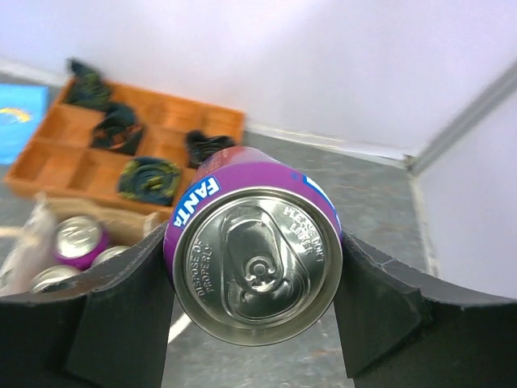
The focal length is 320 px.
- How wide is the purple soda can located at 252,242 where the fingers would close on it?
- 0.061m
